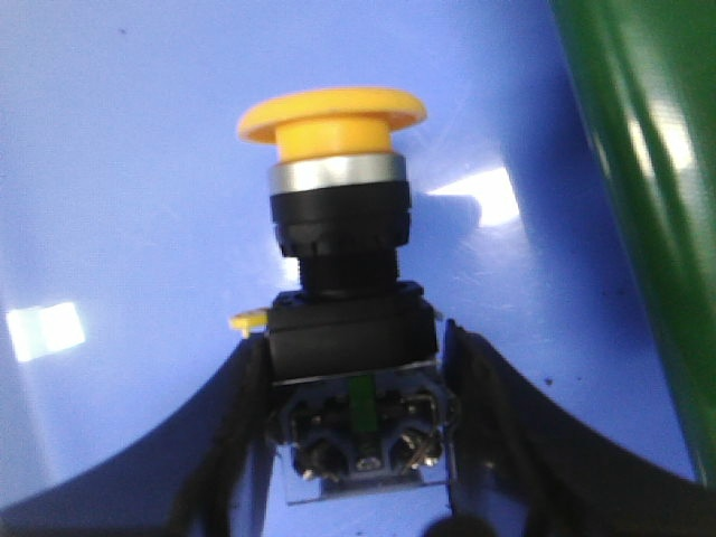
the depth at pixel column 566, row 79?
The depth of pixel column 566, row 79 is 16.8 centimeters.
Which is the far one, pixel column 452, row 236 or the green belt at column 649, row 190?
Of the two, pixel column 452, row 236 and the green belt at column 649, row 190, the farther is pixel column 452, row 236.
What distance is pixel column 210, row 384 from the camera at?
The scene depth at pixel column 210, row 384 is 9.6 centimeters.
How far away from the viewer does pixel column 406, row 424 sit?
Relative to the camera, pixel column 406, row 424 sits at a depth of 10.9 centimeters.
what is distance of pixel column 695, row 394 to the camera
The camera sees pixel column 695, row 394 at a depth of 11.0 centimeters.
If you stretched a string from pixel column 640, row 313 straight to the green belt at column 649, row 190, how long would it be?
Between pixel column 640, row 313 and the green belt at column 649, row 190, the distance is 7.2 centimeters.
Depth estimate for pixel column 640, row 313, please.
Pixel column 640, row 313 lies at roughly 16.6 centimeters from the camera.
